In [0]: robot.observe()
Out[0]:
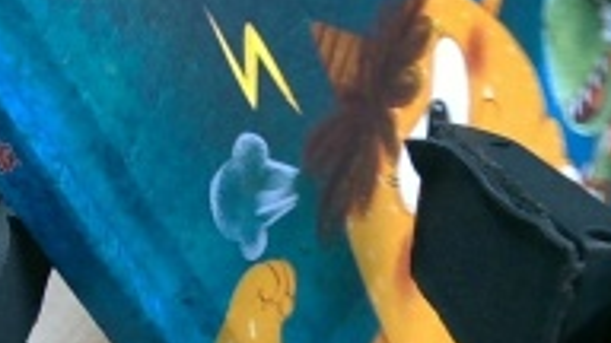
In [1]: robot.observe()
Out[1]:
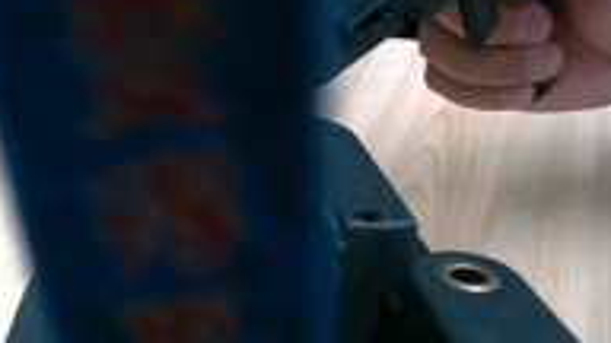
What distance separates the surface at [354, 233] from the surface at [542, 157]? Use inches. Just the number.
12.1
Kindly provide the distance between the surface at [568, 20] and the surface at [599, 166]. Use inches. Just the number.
4.8
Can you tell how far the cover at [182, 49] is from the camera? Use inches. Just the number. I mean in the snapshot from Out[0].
3.3
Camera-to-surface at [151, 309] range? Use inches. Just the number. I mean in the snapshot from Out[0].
3.0
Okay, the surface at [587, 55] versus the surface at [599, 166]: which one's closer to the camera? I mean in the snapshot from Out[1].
surface at [587, 55]
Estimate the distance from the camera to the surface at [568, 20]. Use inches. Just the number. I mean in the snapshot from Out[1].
10.5
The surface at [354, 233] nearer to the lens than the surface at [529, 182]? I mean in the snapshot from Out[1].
Yes
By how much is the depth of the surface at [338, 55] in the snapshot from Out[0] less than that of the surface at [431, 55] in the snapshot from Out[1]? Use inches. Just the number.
6.3
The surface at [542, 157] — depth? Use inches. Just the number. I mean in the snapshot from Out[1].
14.7
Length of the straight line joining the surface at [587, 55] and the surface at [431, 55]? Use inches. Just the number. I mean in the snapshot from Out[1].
2.3
